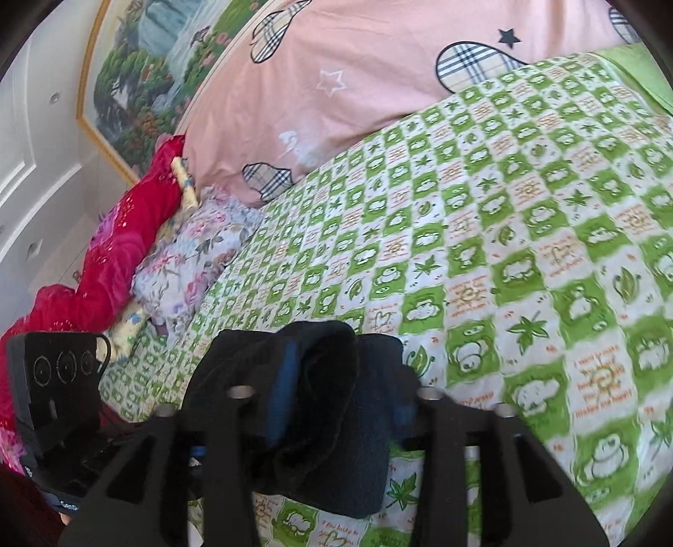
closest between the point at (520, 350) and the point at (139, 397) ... The point at (520, 350).
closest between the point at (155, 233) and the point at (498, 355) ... The point at (498, 355).
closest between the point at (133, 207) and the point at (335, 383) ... The point at (335, 383).
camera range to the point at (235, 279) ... 558 mm.
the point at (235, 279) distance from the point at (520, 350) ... 551 mm.
